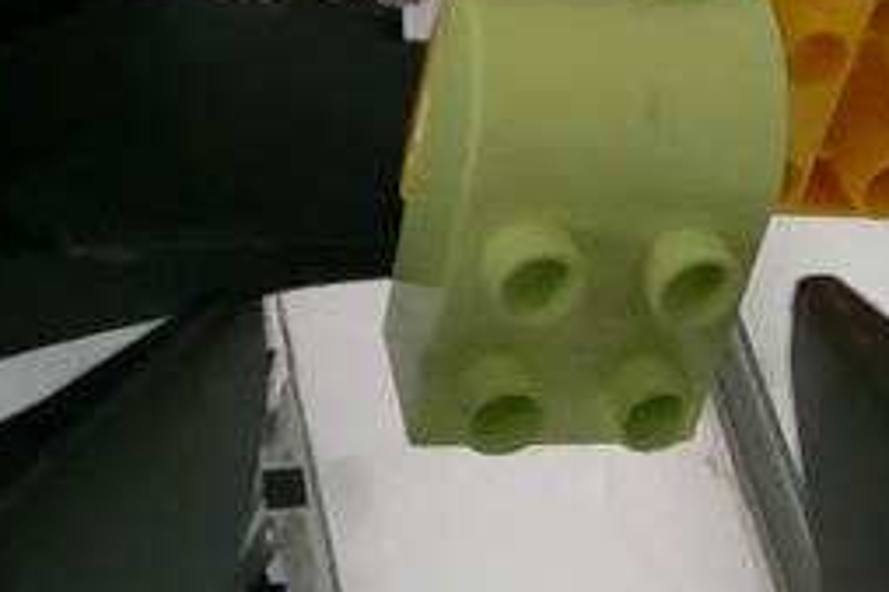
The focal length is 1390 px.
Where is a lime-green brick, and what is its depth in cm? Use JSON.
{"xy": [596, 155], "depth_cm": 12.7}
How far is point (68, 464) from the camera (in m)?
0.09
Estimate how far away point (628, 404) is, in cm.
13.6
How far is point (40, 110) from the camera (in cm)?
15.6
